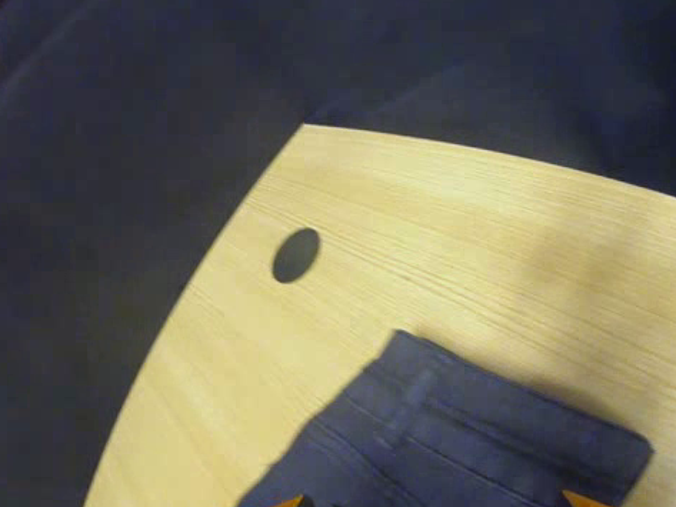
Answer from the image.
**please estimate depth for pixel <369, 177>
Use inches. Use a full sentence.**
The camera sees pixel <369, 177> at a depth of 16.0 inches.

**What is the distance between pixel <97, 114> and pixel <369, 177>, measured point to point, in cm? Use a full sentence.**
The direct distance between pixel <97, 114> and pixel <369, 177> works out to 26.5 centimetres.

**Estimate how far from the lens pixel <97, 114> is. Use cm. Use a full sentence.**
From the lens, pixel <97, 114> is about 36.4 centimetres away.

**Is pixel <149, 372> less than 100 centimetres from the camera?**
Yes

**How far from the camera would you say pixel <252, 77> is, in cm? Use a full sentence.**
The depth of pixel <252, 77> is 45.3 centimetres.

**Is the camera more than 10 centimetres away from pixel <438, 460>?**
Yes

